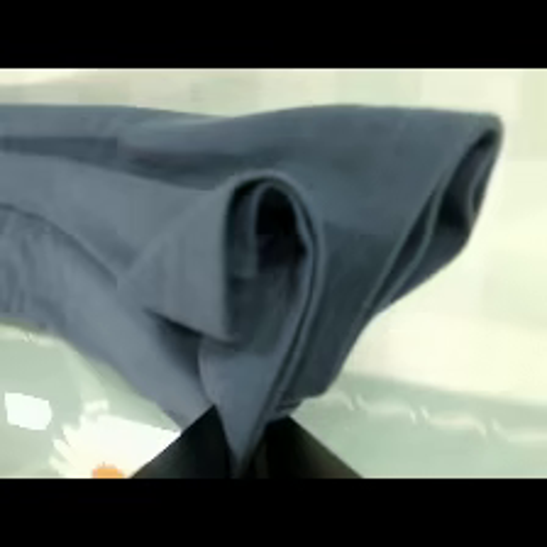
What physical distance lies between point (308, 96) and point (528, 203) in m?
0.121

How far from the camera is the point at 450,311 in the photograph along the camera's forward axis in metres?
0.287

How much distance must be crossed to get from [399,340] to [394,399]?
0.117ft

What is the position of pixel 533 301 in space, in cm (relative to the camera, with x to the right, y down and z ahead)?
(14.1, -0.1, 26.8)

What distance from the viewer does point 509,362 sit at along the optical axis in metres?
0.283

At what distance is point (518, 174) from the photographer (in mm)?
260

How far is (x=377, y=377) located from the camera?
12.52 inches

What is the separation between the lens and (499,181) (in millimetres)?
264

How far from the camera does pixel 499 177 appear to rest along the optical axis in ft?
0.865

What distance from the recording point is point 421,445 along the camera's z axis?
1.040 feet

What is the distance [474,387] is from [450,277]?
61 millimetres

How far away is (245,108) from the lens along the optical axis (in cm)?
31.0

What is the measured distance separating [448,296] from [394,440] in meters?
0.093

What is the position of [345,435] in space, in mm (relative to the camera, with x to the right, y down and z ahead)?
(65, 79, 335)

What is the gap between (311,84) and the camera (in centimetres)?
29.1

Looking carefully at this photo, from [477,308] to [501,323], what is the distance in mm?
13

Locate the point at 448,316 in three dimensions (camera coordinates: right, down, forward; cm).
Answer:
(10.8, 0.6, 28.8)

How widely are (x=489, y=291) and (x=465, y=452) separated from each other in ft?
0.305
